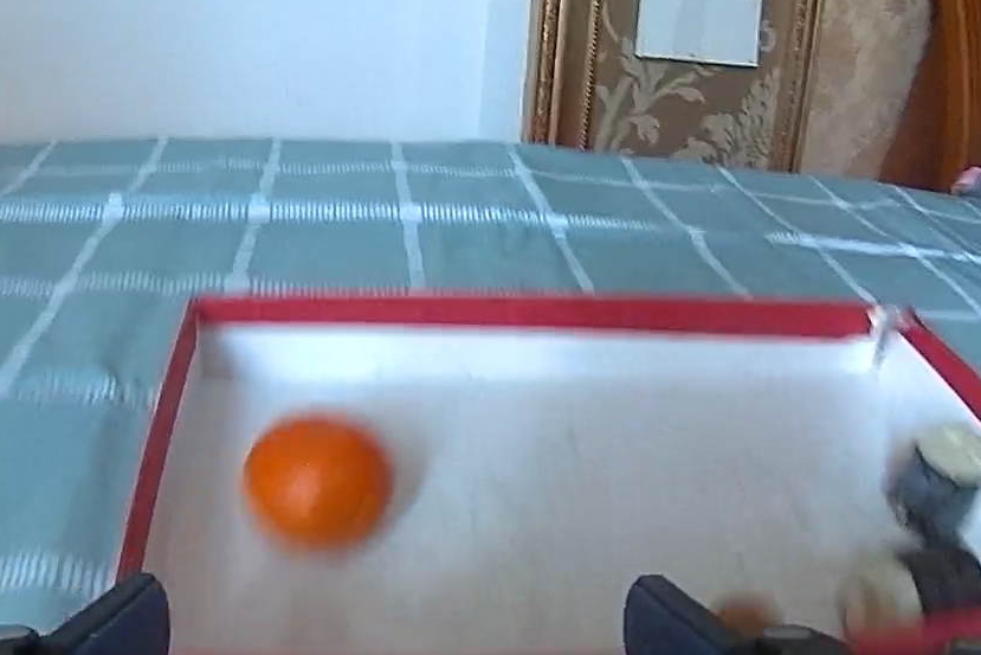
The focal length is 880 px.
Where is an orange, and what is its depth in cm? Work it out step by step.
Position in the image: (317, 481)
Edges: (240, 483), (395, 483)
Size in the image = 395 - 240 = 155 px
True size ≈ 4.5 cm
Depth = focal length * true size / size in the image = 880 * 4.5 / 155 = 25.5 cm
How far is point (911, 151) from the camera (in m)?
1.079
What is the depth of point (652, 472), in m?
0.306
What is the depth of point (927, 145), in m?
1.050
